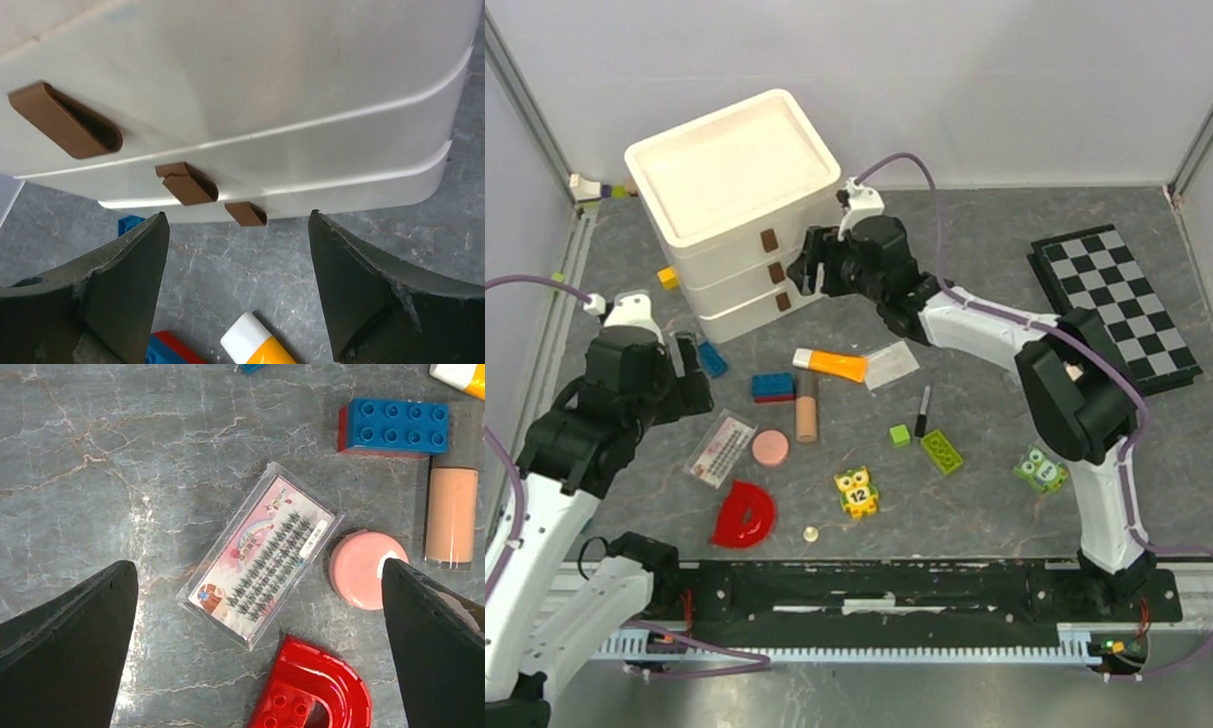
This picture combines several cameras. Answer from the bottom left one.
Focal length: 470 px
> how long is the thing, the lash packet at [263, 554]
~112 millimetres.
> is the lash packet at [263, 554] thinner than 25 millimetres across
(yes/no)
No.
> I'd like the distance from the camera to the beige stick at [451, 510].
~323 millimetres.
